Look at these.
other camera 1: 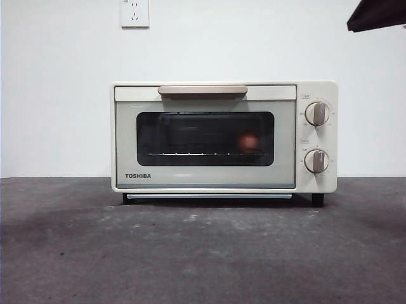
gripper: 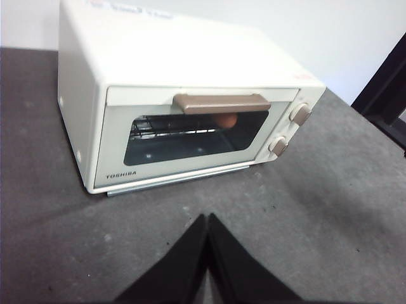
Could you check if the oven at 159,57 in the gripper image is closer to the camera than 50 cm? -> yes
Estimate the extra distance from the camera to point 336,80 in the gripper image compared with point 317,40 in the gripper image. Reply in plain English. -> Approximately 30.3 cm.
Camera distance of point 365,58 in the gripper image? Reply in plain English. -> Its depth is about 137.4 cm.
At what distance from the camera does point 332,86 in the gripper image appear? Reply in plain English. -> That's 139.4 cm.
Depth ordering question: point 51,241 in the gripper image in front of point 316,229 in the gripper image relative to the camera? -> yes
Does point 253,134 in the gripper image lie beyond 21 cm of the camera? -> yes
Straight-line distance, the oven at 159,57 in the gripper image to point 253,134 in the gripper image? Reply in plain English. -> Estimated: 20.5 cm.
